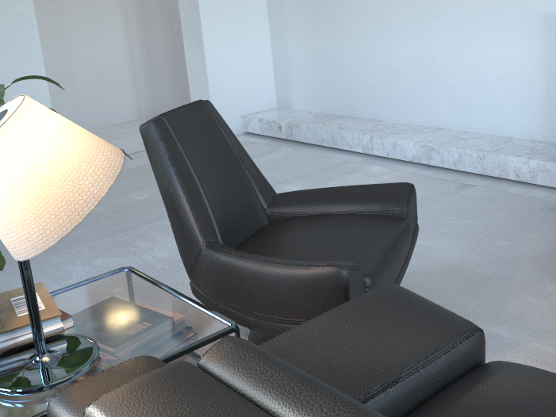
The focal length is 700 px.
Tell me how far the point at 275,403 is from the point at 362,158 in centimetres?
377

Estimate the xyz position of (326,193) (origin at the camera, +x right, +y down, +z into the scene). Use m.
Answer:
(0.18, -0.06, 2.65)

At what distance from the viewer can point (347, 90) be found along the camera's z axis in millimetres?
5293

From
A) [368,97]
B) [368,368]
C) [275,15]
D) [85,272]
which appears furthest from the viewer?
[275,15]

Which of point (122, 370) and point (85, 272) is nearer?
point (122, 370)

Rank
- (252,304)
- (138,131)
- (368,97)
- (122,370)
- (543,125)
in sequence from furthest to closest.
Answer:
(138,131)
(368,97)
(543,125)
(252,304)
(122,370)

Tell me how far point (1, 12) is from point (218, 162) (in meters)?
2.81

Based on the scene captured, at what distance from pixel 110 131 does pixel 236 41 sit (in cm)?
162

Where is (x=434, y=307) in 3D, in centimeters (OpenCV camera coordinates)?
(38, 24, 170)

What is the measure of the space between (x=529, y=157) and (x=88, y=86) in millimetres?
4342

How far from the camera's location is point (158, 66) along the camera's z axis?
704 centimetres

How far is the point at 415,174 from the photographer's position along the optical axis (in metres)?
4.23

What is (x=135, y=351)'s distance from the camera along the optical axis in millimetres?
1675

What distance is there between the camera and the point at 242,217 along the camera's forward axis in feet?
8.21

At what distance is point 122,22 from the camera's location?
6.71m

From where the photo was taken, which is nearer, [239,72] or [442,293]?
[442,293]

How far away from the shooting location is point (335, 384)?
145 centimetres

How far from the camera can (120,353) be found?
168 centimetres

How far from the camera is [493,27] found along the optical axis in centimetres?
413

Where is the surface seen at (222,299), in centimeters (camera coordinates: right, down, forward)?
(-17, 27, 217)

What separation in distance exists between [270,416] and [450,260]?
206 centimetres

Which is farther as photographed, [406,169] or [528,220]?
[406,169]

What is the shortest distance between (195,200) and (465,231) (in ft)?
4.97
